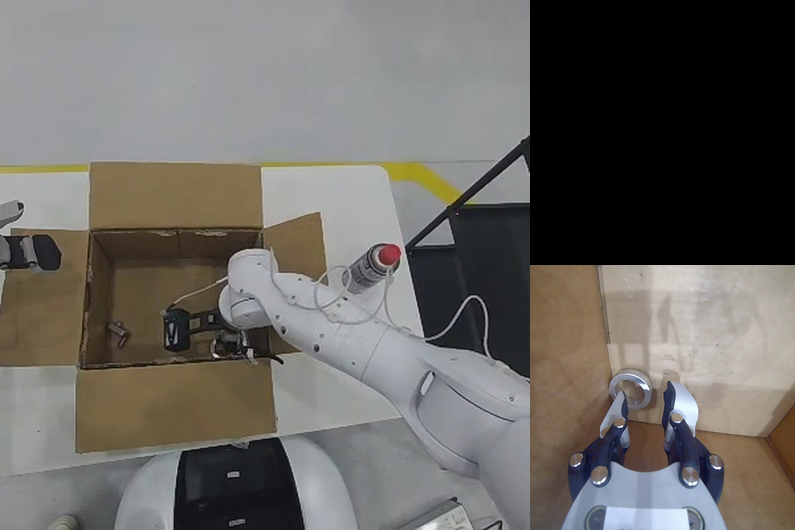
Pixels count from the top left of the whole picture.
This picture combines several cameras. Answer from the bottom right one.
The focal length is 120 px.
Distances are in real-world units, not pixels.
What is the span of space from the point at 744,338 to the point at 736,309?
25 millimetres

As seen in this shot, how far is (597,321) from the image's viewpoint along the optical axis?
9.2cm

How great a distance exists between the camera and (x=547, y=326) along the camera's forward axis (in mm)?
50

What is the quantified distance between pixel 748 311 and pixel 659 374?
9.4 centimetres

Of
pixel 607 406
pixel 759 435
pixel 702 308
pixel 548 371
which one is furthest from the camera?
pixel 759 435

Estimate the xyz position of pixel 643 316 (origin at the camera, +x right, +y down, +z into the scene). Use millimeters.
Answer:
(-16, -71, 100)

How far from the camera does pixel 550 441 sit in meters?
0.06

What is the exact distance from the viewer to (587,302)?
76 mm

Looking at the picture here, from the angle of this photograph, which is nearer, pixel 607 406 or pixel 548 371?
pixel 548 371

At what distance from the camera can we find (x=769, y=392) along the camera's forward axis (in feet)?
0.45

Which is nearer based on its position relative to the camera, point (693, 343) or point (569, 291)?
point (569, 291)

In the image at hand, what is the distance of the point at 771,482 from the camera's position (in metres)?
0.13

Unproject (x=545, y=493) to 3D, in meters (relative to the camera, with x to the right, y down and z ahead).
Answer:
(-0.066, 0.055, 0.058)

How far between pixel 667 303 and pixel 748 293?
6.3 centimetres

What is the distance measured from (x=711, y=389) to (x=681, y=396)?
0.186 ft

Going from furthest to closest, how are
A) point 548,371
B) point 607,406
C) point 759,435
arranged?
point 759,435
point 607,406
point 548,371

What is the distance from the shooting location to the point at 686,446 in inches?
2.84

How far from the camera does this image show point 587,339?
8.3cm

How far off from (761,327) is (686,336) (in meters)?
0.06

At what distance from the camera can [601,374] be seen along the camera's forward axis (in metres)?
0.11

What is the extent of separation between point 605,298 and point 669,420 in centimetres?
11.5

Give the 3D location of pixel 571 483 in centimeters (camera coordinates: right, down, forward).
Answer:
(-4.7, 4.5, 5.7)

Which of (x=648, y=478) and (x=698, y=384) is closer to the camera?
(x=648, y=478)
